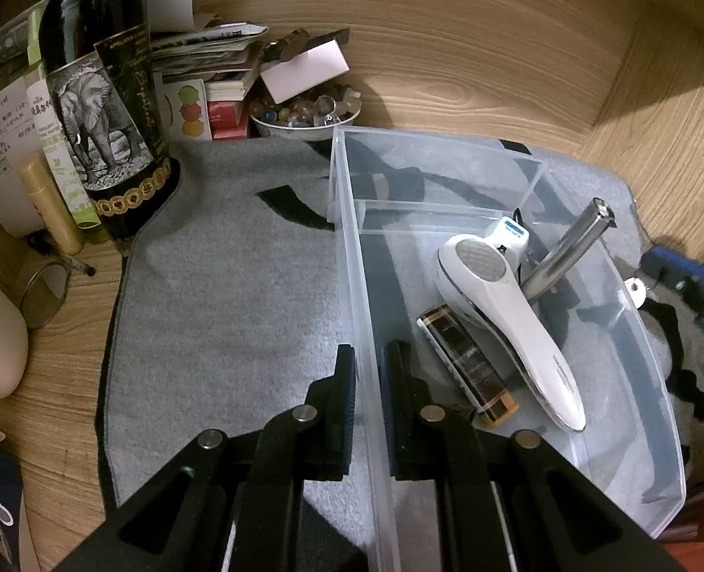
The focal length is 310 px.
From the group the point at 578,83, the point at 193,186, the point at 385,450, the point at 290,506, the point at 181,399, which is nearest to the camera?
the point at 290,506

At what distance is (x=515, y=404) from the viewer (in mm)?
146

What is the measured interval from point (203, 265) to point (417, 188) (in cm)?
15.4

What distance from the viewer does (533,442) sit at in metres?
0.061

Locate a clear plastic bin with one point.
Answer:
(640, 353)

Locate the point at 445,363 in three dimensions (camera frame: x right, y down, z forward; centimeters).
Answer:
(5.1, 4.3, 16.1)

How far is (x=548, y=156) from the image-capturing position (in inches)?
12.83

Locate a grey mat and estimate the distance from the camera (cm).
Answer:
(229, 303), 17.6 cm

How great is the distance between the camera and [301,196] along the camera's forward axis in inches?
9.08

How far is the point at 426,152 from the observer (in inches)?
7.04

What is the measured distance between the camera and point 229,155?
0.714 feet

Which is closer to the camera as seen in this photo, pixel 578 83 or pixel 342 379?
pixel 342 379

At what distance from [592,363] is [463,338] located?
0.345 feet

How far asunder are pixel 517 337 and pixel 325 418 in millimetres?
125

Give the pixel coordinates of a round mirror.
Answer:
[45, 296]

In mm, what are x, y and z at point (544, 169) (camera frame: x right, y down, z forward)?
(143, -87, 185)

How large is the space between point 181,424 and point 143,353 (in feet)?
0.164

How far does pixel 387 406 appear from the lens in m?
0.083

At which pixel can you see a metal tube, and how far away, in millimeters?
(569, 252), 134 millimeters

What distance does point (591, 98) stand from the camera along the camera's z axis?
0.305 metres

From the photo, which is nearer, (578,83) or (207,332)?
(207,332)

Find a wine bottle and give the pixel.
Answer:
(102, 102)
